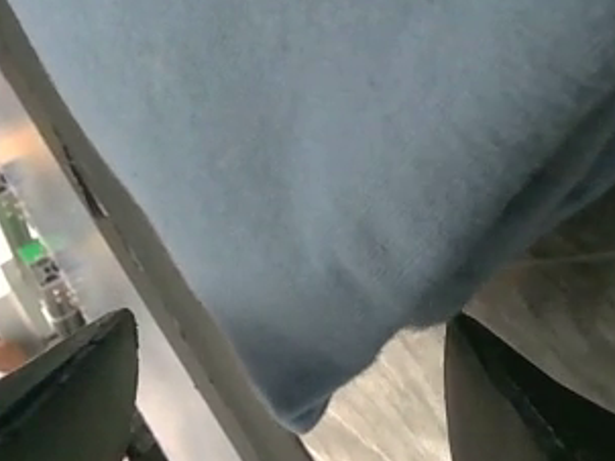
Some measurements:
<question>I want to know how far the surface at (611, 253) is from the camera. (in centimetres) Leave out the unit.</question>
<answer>11.6</answer>
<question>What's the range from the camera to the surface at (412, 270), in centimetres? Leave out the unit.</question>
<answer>10.0</answer>
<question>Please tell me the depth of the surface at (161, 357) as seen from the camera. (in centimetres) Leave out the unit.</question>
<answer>50.2</answer>
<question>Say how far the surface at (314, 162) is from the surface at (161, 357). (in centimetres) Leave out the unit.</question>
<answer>41.3</answer>
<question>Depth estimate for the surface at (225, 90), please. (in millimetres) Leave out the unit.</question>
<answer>118</answer>
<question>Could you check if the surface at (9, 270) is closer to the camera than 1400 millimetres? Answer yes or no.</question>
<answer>Yes</answer>
